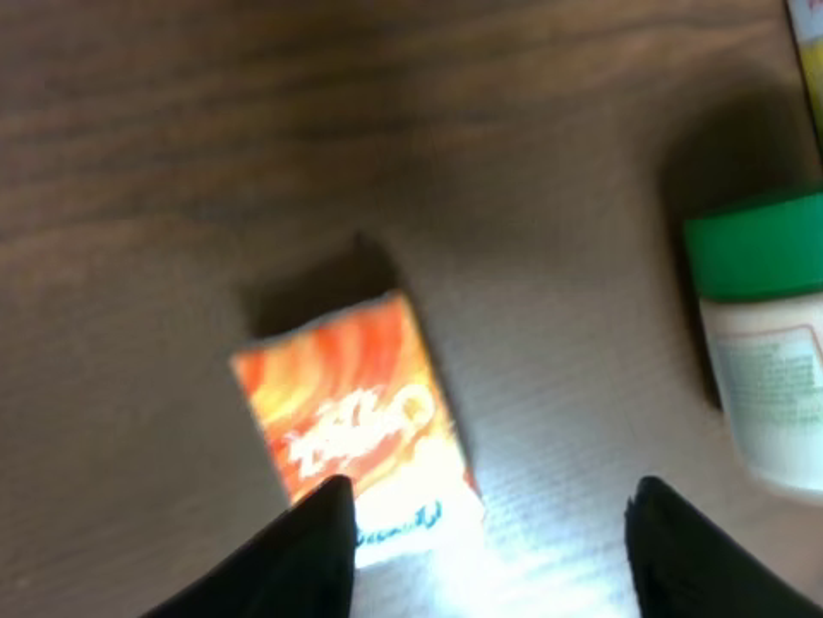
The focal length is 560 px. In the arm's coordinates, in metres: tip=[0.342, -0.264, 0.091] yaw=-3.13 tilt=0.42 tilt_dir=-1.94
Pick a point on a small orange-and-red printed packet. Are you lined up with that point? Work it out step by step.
Small orange-and-red printed packet: at (355, 428)
Going straight down, the gripper lands at: (445, 408)
Error right in the image ~ -0.025 m
Error up in the image ~ -0.005 m
Image right, in the arm's axes = (cos(yaw), sin(yaw)) = (cos(-3.13), sin(-3.13)) = (-1.000, -0.012)
Image up, in the arm's axes = (-sin(yaw), cos(yaw)) = (0.012, -1.000)
Move = error right * image right + error up * image up = -0.025 * (-1.000, -0.012) + (-0.005) * (0.012, -1.000) = (0.025, 0.005) m
Goal = tip + move = (0.342, -0.264) + (0.025, 0.005) = (0.367, -0.259) m
Distance to move = sqrt(0.025**2 + 0.005**2) = 0.025 m
Lined up (within 0.02 m)? 0.025 >= 0.02, so no
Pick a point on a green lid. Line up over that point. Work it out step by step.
Green lid: at (822, 239)
Going straight down, the gripper lands at: (445, 408)
Error right in the image ~ 0.089 m
Error up in the image ~ 0.050 m
Image right, in the arm's axes = (cos(yaw), sin(yaw)) = (cos(-3.13), sin(-3.13)) = (-1.000, -0.012)
Image up, in the arm's axes = (-sin(yaw), cos(yaw)) = (0.012, -1.000)
Move = error right * image right + error up * image up = 0.089 * (-1.000, -0.012) + 0.050 * (0.012, -1.000) = (-0.088, -0.051) m
Goal = tip + move = (0.342, -0.264) + (-0.088, -0.051) = (0.254, -0.315) m
Distance to move = sqrt((-0.088)**2 + (-0.051)**2) = 0.102 m
Already lined up (within 0.02 m)? 0.102 >= 0.02, so no
